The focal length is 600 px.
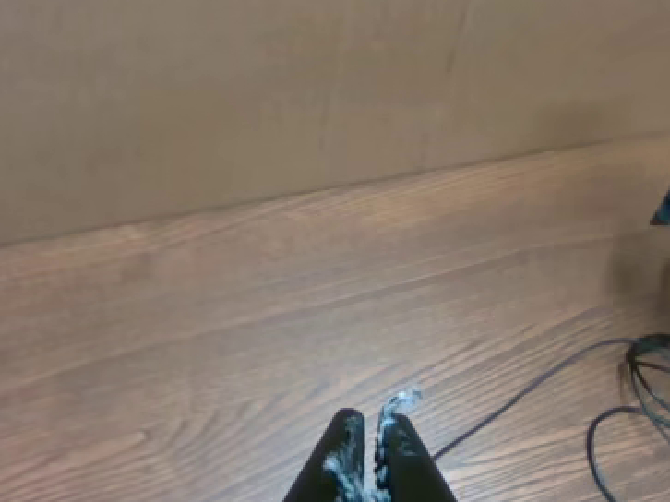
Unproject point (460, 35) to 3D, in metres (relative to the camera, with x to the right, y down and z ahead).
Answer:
(0.141, -0.240, 0.652)

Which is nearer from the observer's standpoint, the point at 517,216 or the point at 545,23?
the point at 545,23

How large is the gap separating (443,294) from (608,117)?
39.7 centimetres

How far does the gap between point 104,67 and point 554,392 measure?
570 millimetres

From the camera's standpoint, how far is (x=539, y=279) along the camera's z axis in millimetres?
742

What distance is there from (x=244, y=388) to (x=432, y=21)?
0.43 meters

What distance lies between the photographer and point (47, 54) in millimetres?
536

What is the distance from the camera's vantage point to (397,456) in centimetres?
7.6

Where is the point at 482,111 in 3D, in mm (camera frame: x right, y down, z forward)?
(193, -182, 765)

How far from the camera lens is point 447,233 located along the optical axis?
774 millimetres

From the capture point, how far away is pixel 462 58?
67.9 cm

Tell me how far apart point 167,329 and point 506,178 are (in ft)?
1.63

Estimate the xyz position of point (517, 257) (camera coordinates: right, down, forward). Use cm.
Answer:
(23.6, 0.8, 76.1)

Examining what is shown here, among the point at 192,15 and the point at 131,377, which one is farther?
the point at 131,377

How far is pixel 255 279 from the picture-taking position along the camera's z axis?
710 mm

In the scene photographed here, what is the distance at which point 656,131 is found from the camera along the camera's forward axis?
0.93 metres

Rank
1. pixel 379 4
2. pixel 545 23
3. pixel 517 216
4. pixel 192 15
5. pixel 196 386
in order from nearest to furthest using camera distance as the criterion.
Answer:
pixel 192 15, pixel 379 4, pixel 196 386, pixel 545 23, pixel 517 216

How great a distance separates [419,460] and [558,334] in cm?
67.7

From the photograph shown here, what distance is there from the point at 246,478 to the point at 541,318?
14.97 inches

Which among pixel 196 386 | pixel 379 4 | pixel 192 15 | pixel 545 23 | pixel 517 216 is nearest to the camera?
pixel 192 15

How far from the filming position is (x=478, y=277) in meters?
0.74

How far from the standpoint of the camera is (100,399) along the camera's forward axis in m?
0.62

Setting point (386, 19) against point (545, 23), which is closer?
point (386, 19)
